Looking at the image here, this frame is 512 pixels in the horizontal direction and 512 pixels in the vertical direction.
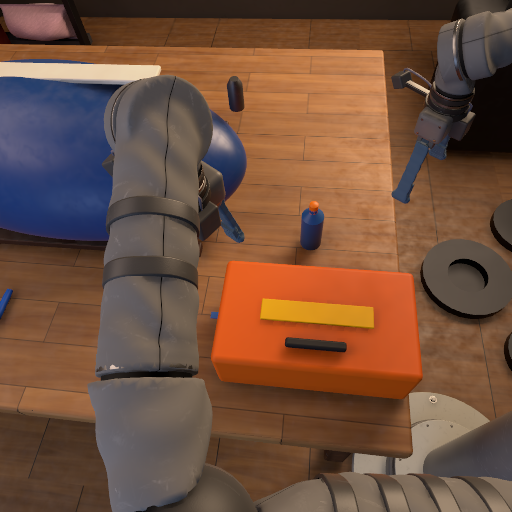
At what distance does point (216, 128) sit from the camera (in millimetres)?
942

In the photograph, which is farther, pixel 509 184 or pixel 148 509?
pixel 509 184

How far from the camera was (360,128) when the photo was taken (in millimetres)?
1274

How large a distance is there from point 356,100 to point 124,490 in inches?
51.87

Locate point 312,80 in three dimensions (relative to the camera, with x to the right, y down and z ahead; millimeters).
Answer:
(187, -581, 1408)

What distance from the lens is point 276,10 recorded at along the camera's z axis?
288.3 cm

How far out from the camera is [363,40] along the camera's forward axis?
2.741 m

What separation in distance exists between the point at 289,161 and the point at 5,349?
857 mm

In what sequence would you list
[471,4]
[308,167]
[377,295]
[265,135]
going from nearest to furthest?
[377,295] < [308,167] < [265,135] < [471,4]

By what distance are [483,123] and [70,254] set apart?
1.882 metres

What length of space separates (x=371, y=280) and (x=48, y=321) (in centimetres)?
73.2

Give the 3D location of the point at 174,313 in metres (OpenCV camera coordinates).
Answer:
(-0.058, 0.041, 0.304)

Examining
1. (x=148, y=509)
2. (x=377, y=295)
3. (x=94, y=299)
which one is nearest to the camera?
(x=148, y=509)

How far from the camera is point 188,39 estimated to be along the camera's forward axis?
2.855 meters

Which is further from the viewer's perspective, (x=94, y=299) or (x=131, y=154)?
(x=94, y=299)

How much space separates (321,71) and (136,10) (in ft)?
7.185

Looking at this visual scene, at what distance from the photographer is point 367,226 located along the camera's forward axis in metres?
1.082

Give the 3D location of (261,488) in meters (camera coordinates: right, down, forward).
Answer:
(0.018, 0.774, 1.415)

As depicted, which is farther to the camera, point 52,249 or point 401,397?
point 52,249

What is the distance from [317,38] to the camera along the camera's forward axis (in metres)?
2.780

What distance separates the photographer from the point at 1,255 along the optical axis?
3.592 ft

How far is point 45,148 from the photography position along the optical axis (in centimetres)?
86.5

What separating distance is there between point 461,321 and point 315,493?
5.299ft
